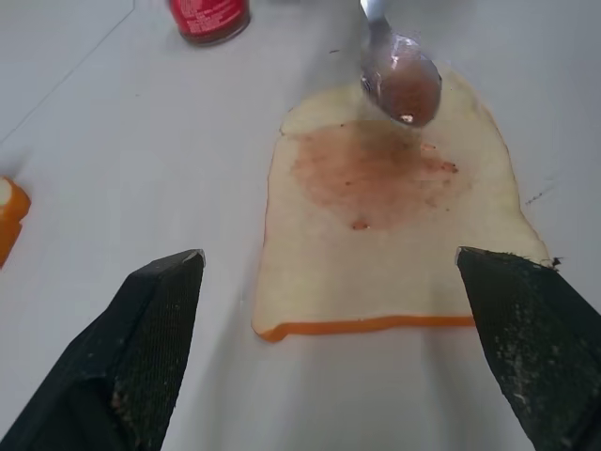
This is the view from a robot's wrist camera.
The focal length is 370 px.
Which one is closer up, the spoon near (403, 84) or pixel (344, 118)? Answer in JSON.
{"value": "spoon near (403, 84)"}
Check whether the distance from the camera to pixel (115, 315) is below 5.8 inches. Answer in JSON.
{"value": true}
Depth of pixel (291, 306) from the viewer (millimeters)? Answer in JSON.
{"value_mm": 143}
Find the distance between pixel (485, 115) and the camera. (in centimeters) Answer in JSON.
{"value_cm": 17.2}
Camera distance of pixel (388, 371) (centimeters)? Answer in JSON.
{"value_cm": 13.0}
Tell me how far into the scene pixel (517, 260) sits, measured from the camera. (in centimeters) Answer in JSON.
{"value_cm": 8.3}
